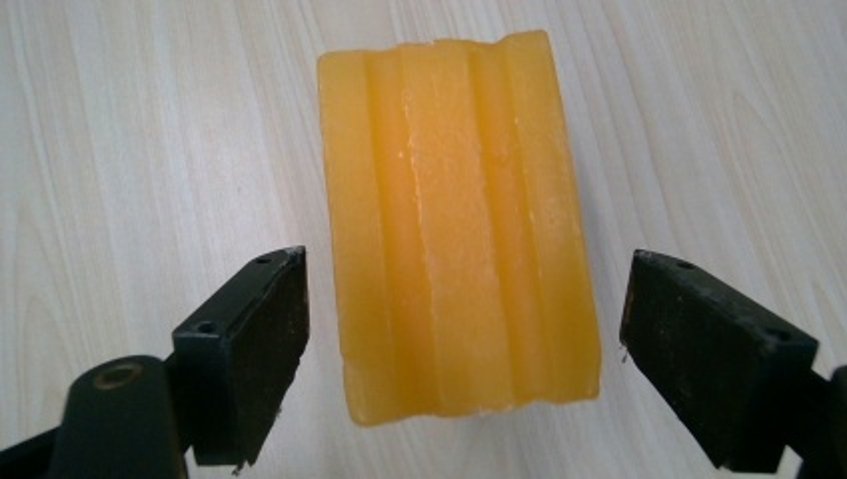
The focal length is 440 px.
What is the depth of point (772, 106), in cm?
21.4
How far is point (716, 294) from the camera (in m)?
0.074
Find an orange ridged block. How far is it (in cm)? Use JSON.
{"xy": [466, 302], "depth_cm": 11.7}
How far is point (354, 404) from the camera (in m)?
0.115
